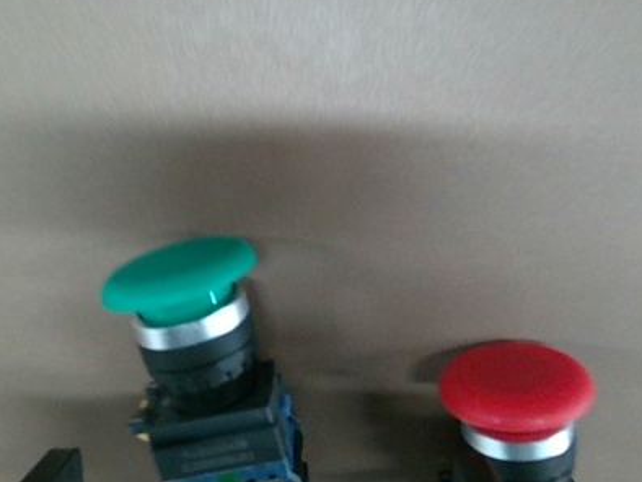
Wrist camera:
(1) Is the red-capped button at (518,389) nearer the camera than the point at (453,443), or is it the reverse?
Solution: red-capped button at (518,389)
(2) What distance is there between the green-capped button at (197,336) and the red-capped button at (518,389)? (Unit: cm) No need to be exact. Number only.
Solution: 8
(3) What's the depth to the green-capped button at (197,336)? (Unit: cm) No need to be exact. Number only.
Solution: 15
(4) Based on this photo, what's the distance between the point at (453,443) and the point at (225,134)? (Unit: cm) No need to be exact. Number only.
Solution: 11
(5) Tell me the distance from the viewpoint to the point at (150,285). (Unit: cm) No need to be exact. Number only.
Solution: 15
